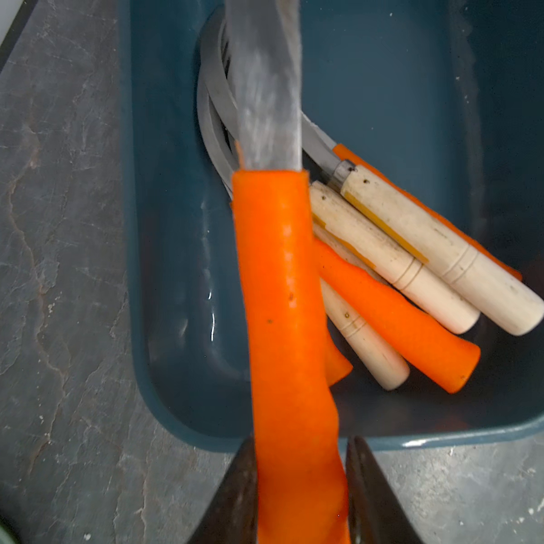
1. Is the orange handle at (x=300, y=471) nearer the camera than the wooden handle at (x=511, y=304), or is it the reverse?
the orange handle
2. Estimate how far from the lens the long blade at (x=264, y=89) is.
6.2 cm
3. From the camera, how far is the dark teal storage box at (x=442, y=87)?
23.1 cm
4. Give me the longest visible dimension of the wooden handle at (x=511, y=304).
12.7 cm
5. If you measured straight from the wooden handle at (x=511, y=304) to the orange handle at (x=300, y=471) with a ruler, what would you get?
14.6 cm
